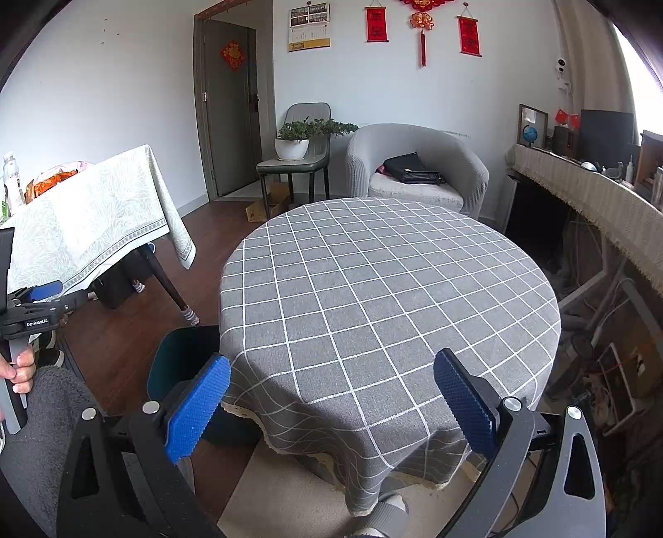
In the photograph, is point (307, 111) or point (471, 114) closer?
point (471, 114)

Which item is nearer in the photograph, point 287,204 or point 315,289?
point 315,289

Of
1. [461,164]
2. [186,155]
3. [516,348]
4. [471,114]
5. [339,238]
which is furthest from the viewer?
[186,155]

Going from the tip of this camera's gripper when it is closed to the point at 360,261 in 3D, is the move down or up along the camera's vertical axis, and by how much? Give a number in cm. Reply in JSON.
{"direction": "up", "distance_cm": 6.0}

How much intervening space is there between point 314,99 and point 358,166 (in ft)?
3.028

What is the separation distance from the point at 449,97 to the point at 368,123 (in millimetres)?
603

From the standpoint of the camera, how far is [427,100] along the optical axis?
4.190ft

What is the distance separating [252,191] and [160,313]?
1.780 m

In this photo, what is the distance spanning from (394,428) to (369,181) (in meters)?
1.155

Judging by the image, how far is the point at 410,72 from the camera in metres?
1.194

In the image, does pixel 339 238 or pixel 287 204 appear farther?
pixel 287 204

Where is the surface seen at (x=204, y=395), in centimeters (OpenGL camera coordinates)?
(-4.8, -4.4, -8.1)

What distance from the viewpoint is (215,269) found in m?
1.283

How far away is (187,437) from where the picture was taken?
6.5 cm

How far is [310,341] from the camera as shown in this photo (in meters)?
0.227

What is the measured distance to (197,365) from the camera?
0.620 m

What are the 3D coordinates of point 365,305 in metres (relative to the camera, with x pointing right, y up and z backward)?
(0.036, -0.027, -0.265)

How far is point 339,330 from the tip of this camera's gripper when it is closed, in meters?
0.108

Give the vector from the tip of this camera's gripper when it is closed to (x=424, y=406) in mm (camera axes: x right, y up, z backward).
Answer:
(71, -62, -41)

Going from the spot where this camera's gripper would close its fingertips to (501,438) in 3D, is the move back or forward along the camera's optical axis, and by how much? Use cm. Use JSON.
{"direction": "back", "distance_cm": 7.6}

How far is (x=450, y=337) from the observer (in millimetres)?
224

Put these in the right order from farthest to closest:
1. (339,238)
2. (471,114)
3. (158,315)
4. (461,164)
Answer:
(471,114), (461,164), (158,315), (339,238)

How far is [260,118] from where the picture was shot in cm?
251.8

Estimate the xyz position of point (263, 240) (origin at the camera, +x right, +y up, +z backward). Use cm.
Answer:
(-10.6, 6.1, -38.9)

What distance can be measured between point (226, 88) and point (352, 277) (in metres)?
2.777

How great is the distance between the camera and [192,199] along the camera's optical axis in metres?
2.116

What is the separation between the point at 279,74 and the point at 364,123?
77.9 cm
